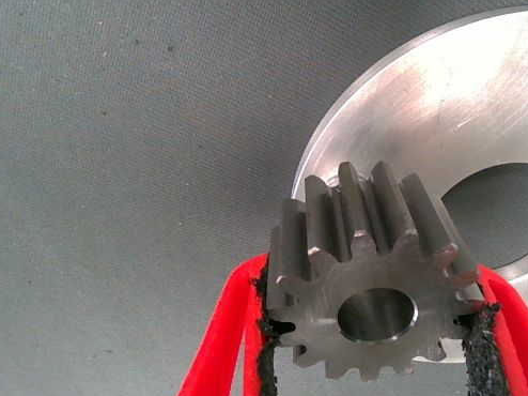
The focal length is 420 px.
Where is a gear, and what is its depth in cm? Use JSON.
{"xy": [374, 272], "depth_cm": 7.4}
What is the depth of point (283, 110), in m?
0.118
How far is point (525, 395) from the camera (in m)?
0.066
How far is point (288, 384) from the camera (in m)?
0.180
